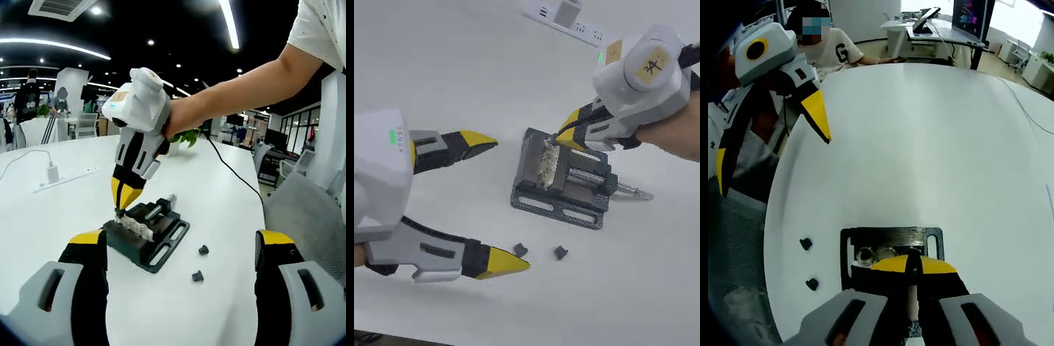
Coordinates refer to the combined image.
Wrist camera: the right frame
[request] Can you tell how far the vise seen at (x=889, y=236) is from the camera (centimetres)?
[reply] 15.1
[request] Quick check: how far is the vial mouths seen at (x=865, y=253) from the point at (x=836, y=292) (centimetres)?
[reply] 10.0
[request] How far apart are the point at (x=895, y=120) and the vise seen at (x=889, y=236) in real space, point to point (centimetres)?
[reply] 21.5
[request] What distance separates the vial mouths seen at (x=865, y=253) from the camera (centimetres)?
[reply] 14.2
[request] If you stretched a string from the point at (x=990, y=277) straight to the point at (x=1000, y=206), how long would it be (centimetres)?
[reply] 11.2
